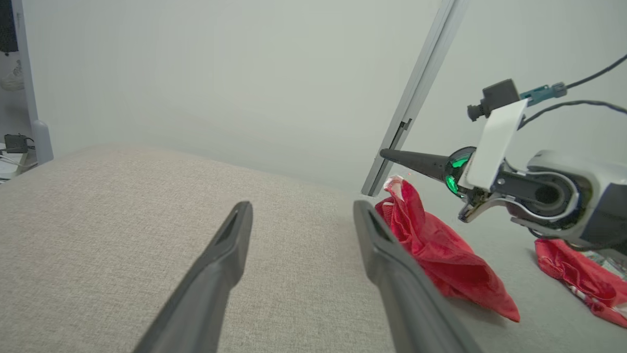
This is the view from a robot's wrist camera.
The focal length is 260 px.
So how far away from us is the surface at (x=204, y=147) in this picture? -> About 742 mm.
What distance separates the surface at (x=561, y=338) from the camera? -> About 285 mm.
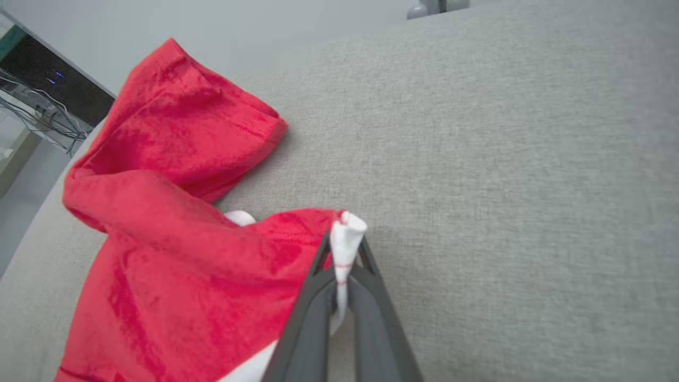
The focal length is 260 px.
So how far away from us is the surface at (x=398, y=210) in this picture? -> About 166 mm.
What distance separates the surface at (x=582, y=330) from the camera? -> About 108 mm.
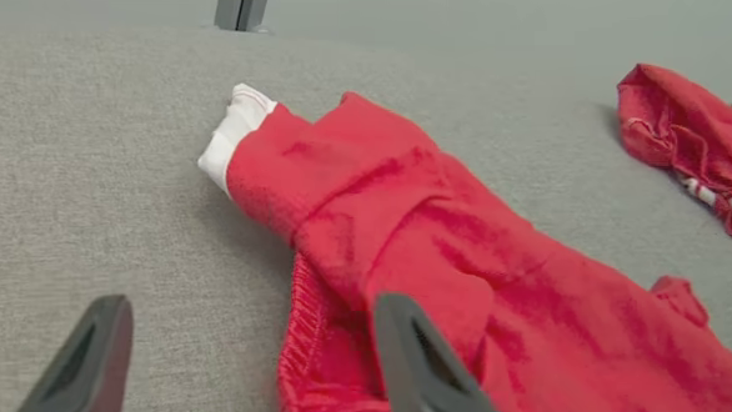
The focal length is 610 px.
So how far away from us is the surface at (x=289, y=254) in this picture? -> About 277 mm.
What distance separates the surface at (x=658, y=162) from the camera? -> About 488 mm.
